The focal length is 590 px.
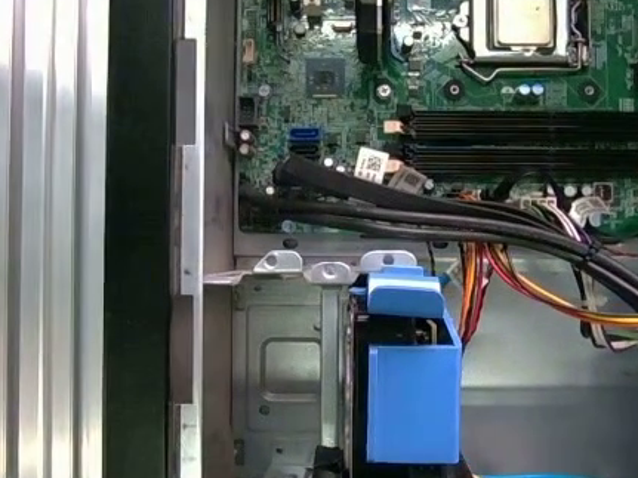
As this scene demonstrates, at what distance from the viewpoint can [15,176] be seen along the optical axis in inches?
14.09

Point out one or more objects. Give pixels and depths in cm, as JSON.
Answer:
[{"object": "motherboard", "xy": [530, 102], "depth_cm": 32.0}, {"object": "disk", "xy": [410, 389], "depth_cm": 12.3}]

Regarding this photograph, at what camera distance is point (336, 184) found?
259 millimetres

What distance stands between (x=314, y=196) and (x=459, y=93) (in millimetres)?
103

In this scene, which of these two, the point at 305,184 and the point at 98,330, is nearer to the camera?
the point at 305,184

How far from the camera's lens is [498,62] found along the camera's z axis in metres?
0.319

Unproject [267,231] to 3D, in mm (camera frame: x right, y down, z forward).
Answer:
(-29, -4, 332)

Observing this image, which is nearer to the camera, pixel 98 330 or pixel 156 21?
pixel 156 21

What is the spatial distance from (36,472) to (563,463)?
309 mm

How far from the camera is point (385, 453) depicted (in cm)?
12.2

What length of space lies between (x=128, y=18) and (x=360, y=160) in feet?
0.379

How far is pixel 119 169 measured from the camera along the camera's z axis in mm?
171

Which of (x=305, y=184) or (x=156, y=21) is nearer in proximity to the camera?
(x=156, y=21)

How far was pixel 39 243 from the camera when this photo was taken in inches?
14.01

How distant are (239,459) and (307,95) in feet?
0.689

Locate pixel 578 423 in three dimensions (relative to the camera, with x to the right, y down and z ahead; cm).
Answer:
(14.9, 10.7, 32.7)

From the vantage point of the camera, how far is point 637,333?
29.0cm

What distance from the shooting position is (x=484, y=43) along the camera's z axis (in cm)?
31.8
